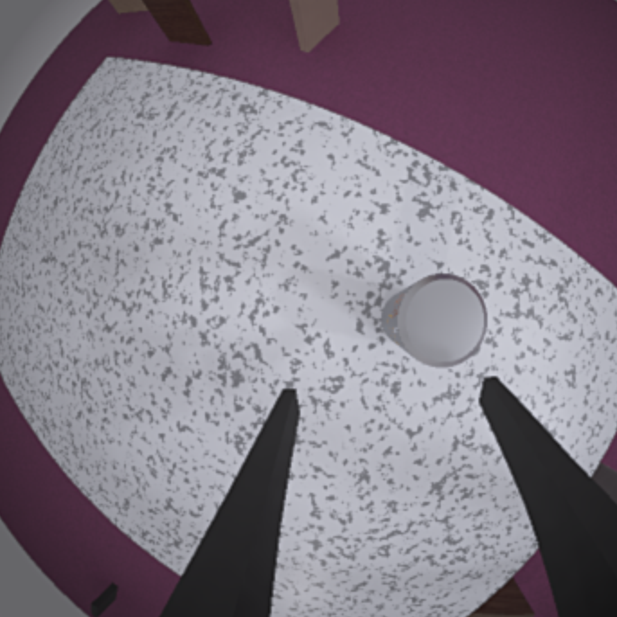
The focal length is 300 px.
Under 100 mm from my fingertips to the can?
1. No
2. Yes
2

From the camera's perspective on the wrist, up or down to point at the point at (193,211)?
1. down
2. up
2

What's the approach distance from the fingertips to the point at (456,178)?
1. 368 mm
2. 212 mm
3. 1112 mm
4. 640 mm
2

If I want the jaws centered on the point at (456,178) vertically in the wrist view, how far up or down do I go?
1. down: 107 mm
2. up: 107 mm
2

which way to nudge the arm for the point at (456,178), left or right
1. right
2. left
1

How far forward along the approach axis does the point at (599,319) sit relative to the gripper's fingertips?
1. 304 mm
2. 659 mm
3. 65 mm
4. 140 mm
4

